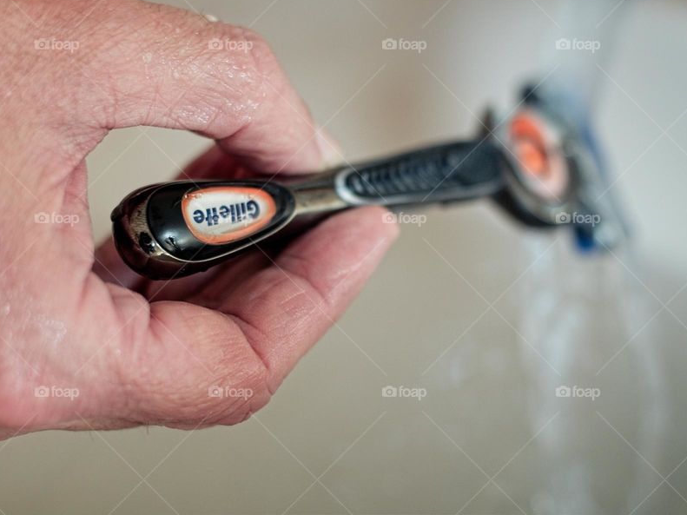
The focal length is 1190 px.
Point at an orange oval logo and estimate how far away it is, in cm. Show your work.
Location: (227, 213)
Endpoints: (182, 216), (276, 208)
Apparent size = sqrt((276 - 182)^2 + (216 - 208)^2) = 94 px
Physical size ≈ 1.8 cm
Depth = focal length * physical size / apparent size = 1190 * 1.8 / 94 = 22.8 cm
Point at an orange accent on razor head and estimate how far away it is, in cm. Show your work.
Location: (530, 144)
Endpoints: (518, 112), (540, 176)
Apparent size = sqrt((540 - 518)^2 + (176 - 112)^2) = 68 px
Physical size ≈ 1.8 cm
Depth = focal length * physical size / apparent size = 1190 * 1.8 / 68 = 31.5 cm
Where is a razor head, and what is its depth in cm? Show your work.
Location: (555, 173)
Endpoints: (513, 112), (605, 247)
Apparent size = sqrt((605 - 513)^2 + (247 - 112)^2) = 163 px
Physical size ≈ 4.2 cm
Depth = focal length * physical size / apparent size = 1190 * 4.2 / 163 = 30.7 cm
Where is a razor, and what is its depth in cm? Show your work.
Location: (397, 182)
Endpoints: (115, 231), (598, 161)
Apparent size = sqrt((598 - 115)^2 + (231 - 161)^2) = 488 px
Physical size ≈ 10.8 cm
Depth = focal length * physical size / apparent size = 1190 * 10.8 / 488 = 26.3 cm
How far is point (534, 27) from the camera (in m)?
0.36
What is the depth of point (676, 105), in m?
0.34
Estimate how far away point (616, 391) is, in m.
0.30
